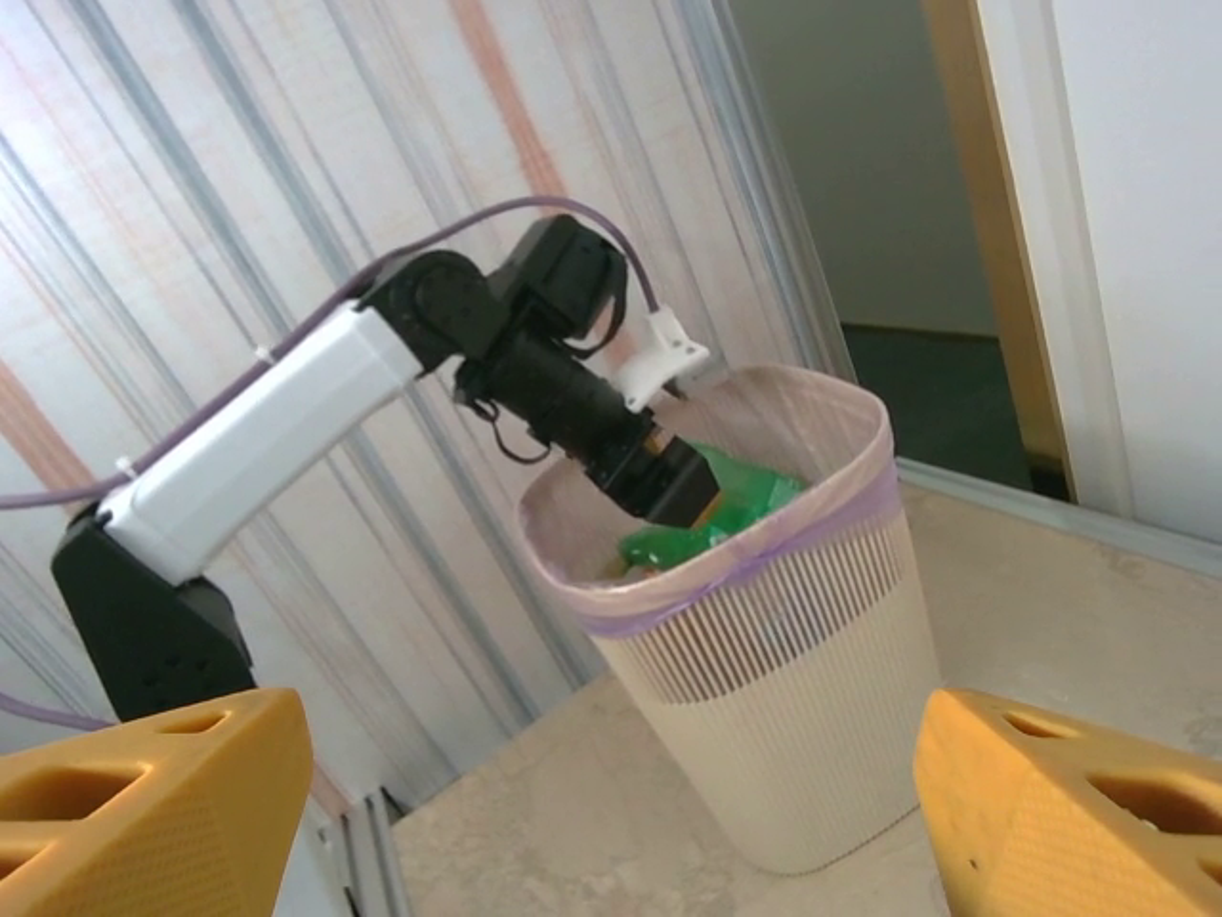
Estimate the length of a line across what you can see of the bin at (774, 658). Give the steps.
Actual span ≈ 20.5 cm
Edge pixels: (632, 696), (909, 546)
Span in the image = √((909 − 632)² + (696 − 546)²) = 315 px
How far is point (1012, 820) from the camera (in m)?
0.073
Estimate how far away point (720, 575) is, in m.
0.417
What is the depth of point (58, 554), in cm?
37.2
